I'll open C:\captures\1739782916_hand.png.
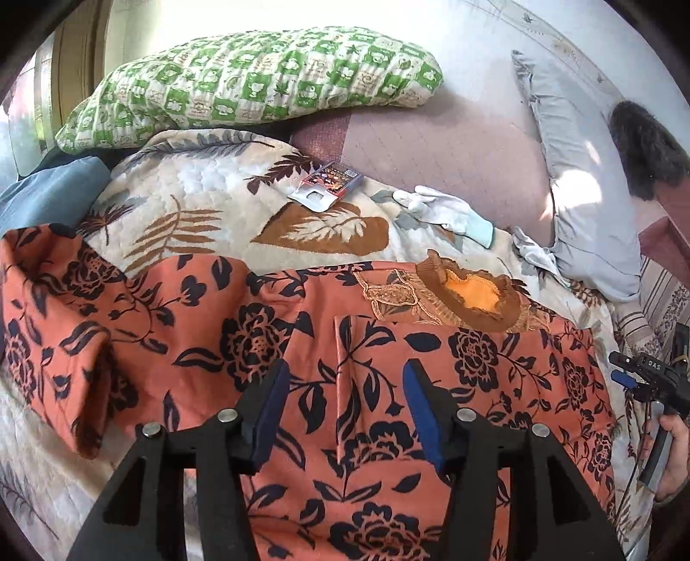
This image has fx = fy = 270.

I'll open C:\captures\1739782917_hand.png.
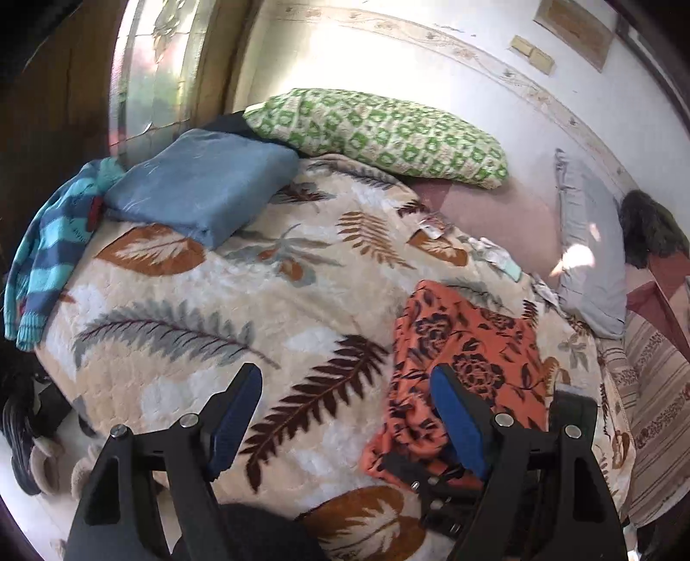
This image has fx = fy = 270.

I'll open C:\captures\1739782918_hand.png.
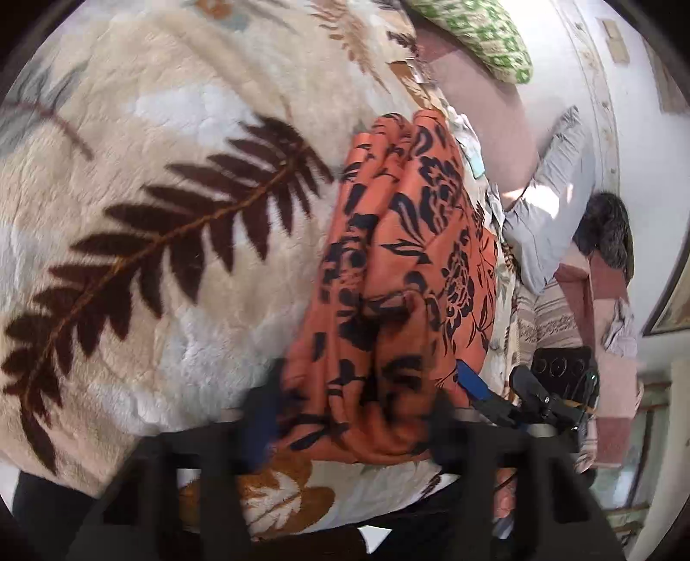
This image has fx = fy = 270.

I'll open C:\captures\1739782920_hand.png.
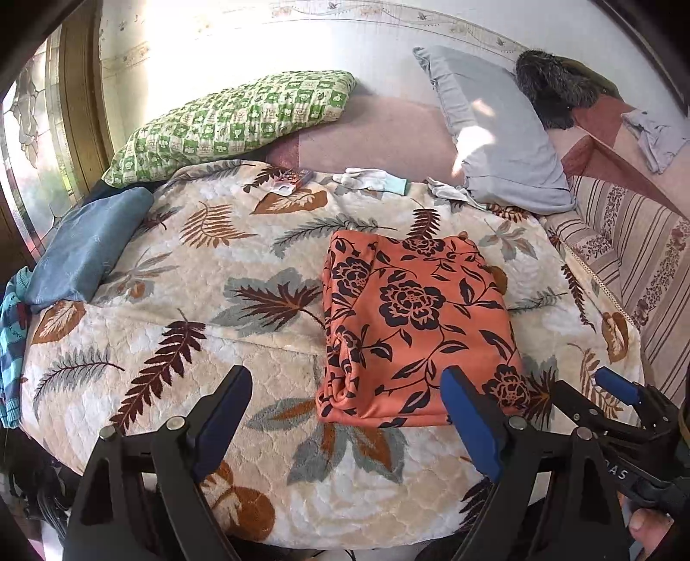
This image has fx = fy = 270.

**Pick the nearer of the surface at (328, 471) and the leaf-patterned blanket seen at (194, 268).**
The surface at (328, 471), by the look of it.

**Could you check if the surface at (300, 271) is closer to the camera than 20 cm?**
Nope.

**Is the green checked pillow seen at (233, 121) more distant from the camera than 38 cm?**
Yep.

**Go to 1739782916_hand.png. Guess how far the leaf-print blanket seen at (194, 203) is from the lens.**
It's roughly 27.6 cm from the lens.

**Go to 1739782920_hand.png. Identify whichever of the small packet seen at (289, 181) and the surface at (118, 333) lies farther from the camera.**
The small packet seen at (289, 181) is the farther one.

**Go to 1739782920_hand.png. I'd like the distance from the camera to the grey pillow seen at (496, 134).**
Close to 48.5 cm.

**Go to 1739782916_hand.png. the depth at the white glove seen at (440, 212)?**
It's about 37.8 cm away.

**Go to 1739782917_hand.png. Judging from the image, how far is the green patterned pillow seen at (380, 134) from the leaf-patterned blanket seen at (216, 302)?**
About 50.9 cm, straight-line.

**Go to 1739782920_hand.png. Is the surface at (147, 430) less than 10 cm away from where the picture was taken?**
Nope.

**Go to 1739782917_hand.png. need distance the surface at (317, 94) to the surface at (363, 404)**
Just about 63.7 cm.

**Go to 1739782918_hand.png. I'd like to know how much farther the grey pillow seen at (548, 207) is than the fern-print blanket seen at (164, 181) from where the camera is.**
Close to 41.3 cm.

